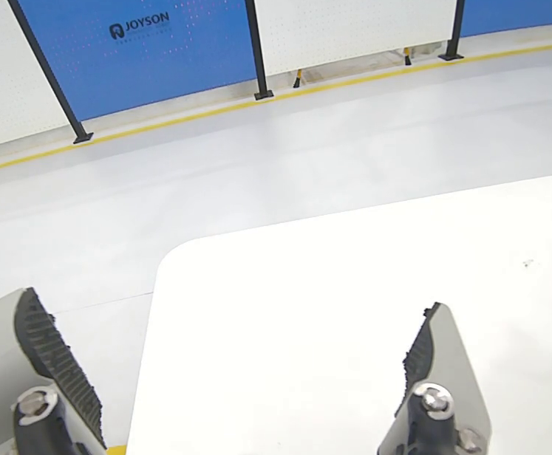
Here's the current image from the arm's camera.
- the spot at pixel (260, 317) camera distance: 13 in
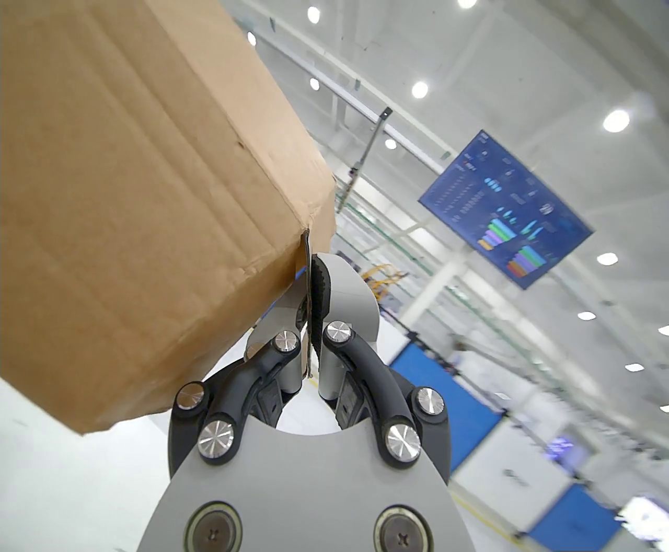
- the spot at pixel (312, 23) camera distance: 138 in
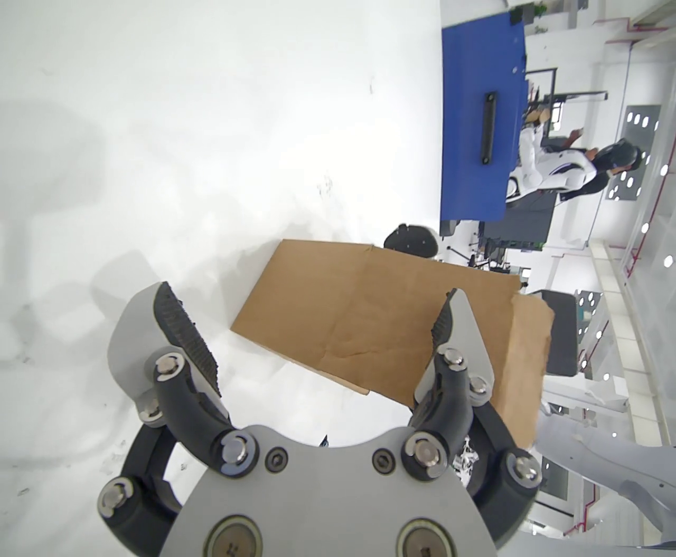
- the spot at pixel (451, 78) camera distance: 19 in
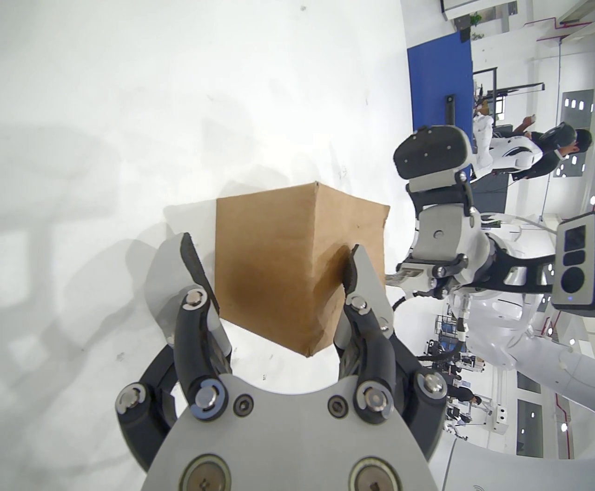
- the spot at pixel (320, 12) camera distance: 9 in
